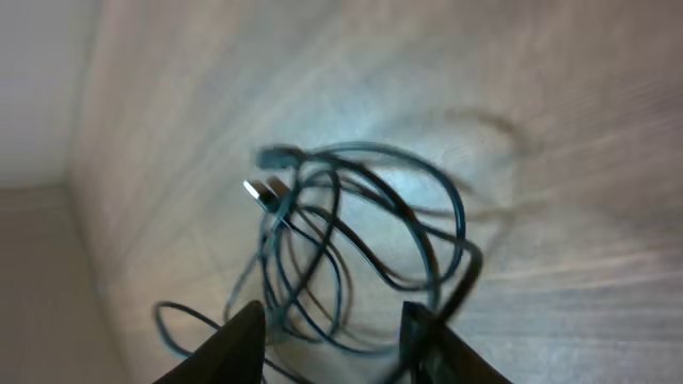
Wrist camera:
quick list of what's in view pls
dark cable with metal-tipped plug, gripper fingers, wood-look surface

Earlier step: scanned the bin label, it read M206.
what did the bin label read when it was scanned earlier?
M206

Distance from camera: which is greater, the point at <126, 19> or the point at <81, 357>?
The point at <81, 357>

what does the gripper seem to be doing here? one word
Grasping

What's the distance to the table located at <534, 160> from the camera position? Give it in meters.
0.128 meters

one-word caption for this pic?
Cable

